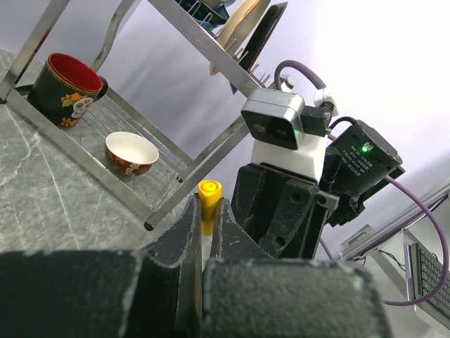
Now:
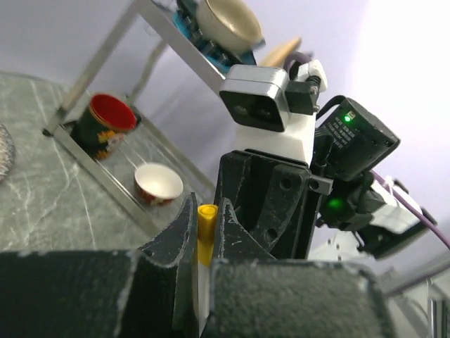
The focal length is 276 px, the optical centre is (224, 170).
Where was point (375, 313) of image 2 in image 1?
on the gripper
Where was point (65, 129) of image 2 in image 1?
[20, 93]
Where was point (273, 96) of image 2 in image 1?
moved
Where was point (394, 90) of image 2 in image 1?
[363, 49]
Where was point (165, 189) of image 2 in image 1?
[140, 156]
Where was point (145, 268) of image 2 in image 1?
on the gripper
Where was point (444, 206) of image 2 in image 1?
[412, 161]
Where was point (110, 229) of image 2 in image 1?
[82, 200]
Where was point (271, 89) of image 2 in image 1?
moved
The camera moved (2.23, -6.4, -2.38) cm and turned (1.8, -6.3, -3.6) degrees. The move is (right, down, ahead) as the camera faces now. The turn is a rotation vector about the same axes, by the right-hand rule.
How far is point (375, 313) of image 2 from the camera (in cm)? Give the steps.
Match in image 1: it moves with the camera, so can't triangulate
Depth by eye ~ 3.0 cm
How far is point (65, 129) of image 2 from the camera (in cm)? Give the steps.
Match in image 1: (20, 93)
Lens distortion: small
With the camera's turn undone = (20, 93) rotated by (-1.8, 6.3, 3.6) degrees = (69, 96)
Shift in y = 96 - 129 = -33 px
Pixels from centre = 96 - 170 = -74 px
Depth = (focal length * move down - pixels from centre * move ahead) / shift = (276 * (-6.4) - (-74) * (-2.38)) / (-33) = (-1766.4 - 176.12) / (-33) = -1942.52 / (-33) = 58.9 cm
